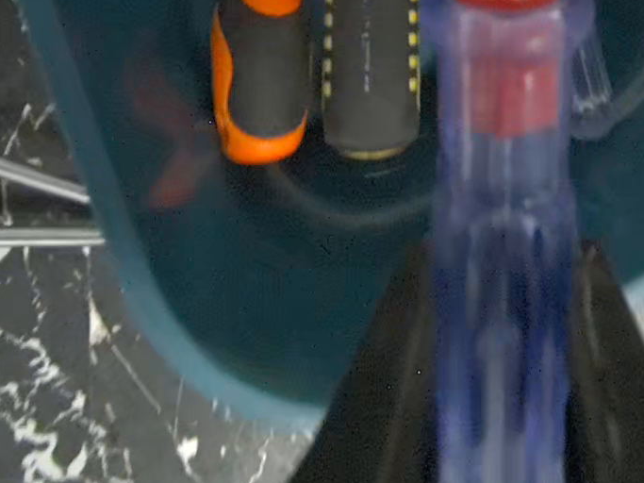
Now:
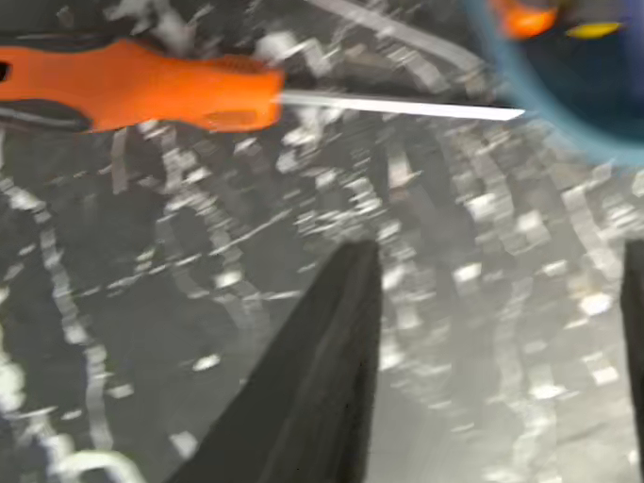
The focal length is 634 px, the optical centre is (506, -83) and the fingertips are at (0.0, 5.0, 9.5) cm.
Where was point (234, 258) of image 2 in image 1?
out of view
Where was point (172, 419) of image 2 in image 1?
out of view
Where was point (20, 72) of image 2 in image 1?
out of view
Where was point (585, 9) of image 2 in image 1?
[342, 131]
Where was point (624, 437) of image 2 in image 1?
out of view
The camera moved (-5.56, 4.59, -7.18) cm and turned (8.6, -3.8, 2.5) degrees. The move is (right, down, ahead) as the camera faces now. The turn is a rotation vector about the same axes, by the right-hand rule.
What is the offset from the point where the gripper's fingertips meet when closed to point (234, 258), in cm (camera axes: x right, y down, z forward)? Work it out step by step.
Same point in image 1: out of view, so can't triangulate
Depth by eye ≈ 21.9 cm
Right of the camera ≈ -9.4 cm
Down from the camera ≈ 11.0 cm
Offset = (right, down, depth) − fingertips = (-9.4, 11.0, 21.9) − (0.0, 5.0, 9.5) = (-9.4, 6.0, 12.4) cm
If I closed now, would that point be between the fingertips? no
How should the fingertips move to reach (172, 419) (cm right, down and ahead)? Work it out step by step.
Same point in image 1: out of view, so can't triangulate
Depth by eye ≈ 20.7 cm
Right of the camera ≈ -10.9 cm
Down from the camera ≈ 15.4 cm
Offset = (right, down, depth) − fingertips = (-10.9, 15.4, 20.7) − (0.0, 5.0, 9.5) = (-10.9, 10.4, 11.2) cm
If I closed now, would that point be between the fingertips? no
